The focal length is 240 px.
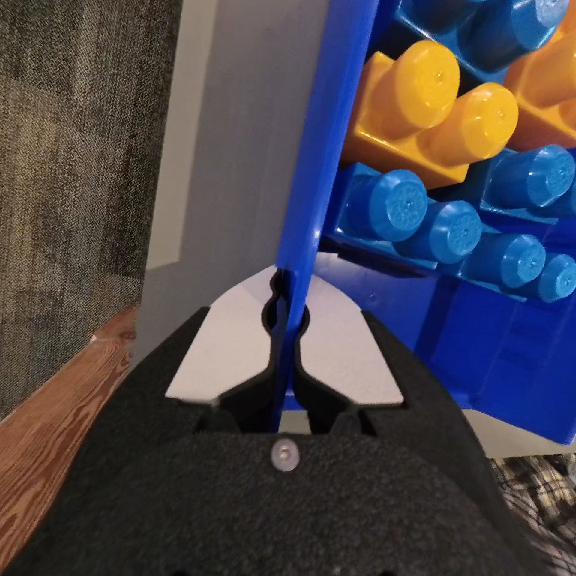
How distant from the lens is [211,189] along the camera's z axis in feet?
0.53

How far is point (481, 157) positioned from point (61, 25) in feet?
3.61

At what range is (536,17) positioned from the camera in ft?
0.29

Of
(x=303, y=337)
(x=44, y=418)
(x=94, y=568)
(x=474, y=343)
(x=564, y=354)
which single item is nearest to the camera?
(x=94, y=568)

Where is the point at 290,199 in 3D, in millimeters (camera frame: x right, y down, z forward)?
(1, -51, 139)

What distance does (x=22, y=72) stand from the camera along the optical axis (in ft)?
2.15

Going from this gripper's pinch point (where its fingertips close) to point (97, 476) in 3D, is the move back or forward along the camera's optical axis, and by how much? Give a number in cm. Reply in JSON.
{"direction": "back", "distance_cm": 9.5}

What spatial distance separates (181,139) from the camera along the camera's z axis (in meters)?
0.15

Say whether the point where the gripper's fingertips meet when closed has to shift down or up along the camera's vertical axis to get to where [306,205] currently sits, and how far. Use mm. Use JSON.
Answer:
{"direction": "up", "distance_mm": 22}

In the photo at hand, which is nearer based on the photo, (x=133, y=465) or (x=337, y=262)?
(x=133, y=465)

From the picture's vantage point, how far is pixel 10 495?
25.0 centimetres

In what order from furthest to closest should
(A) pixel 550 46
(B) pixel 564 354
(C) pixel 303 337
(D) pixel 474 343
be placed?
(D) pixel 474 343 → (B) pixel 564 354 → (A) pixel 550 46 → (C) pixel 303 337

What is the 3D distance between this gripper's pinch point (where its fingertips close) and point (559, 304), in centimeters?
19.2

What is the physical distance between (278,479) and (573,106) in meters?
0.21

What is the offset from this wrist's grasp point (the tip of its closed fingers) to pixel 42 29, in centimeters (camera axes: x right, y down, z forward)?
(-65.5, -68.0, 50.1)

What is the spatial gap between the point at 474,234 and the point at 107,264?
98.5 cm

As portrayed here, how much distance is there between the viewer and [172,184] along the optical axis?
0.15 m

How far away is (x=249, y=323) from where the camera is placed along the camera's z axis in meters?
0.09

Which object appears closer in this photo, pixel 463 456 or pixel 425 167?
pixel 463 456

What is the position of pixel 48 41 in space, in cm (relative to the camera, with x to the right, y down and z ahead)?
(-64.8, -66.6, 65.2)

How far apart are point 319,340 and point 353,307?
0.078 feet

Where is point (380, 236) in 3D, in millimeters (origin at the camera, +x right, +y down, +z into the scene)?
(37, -21, 96)

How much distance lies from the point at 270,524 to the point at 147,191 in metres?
0.95

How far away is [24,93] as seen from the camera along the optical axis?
664mm

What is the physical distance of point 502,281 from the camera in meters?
0.12

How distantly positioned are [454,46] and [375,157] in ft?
0.17

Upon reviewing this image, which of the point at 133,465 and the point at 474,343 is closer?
the point at 133,465
